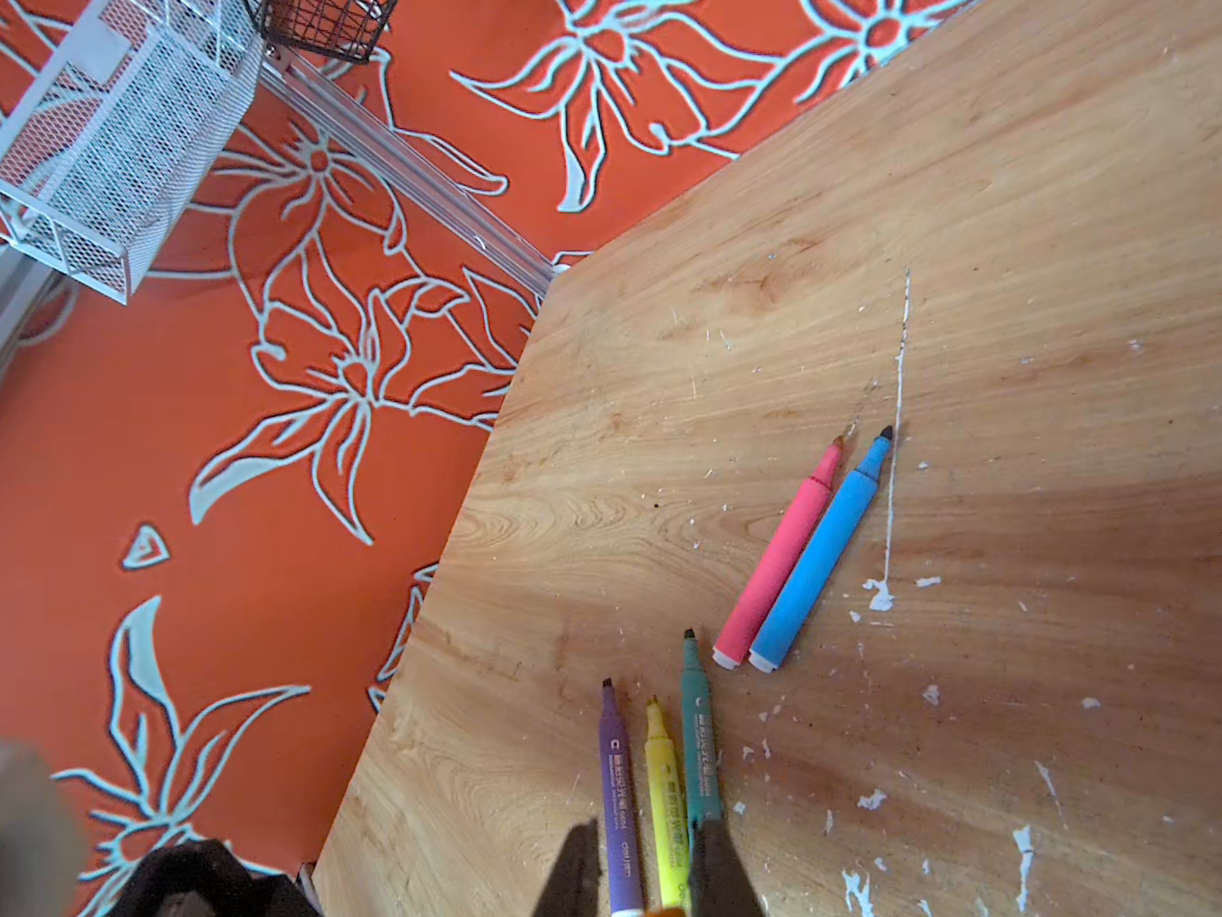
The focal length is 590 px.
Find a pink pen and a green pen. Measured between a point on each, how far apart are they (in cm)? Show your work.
Pink pen: pixel (810, 502), depth ≈ 29.6 cm
Green pen: pixel (693, 686), depth ≈ 30.7 cm
Gap in the image plane ≈ 10.6 cm
Depth gap = 30.7 − 29.6 = 1.1 cm
Distance = √(gap in the image plane² + depth gap²) = √(10.6² + 1.1²) = 10.7 cm
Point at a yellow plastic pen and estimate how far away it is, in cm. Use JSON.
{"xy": [658, 748], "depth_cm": 30.6}
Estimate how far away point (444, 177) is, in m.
0.73
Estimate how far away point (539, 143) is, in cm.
63.6
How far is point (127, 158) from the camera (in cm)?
47.8
